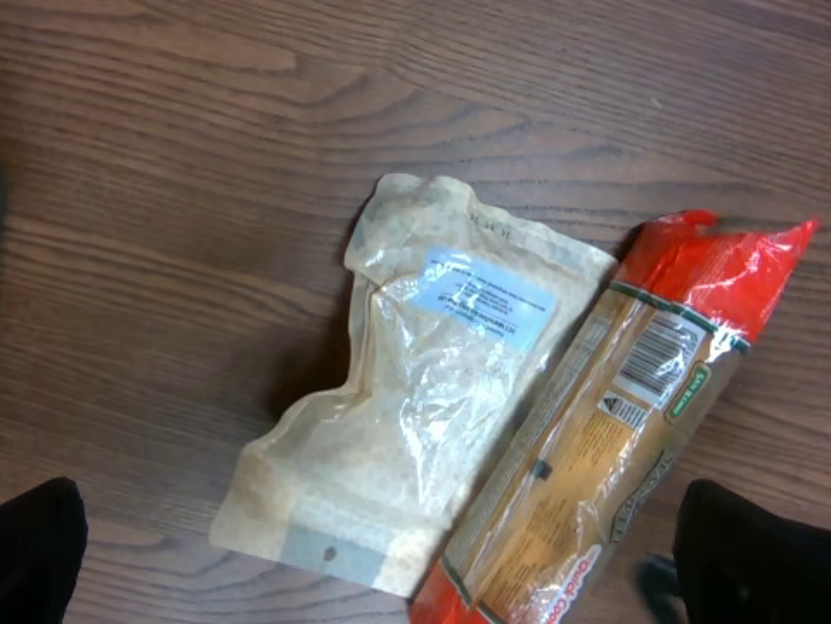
To guide a person at the camera from the packet located at (478, 285) to the printed barcode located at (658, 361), do I say go left or right?
(A) left
(B) right
B

To get the printed barcode out of the picture by the shortest sideways route, do I slide it right or left?
(A) left
(B) right
B

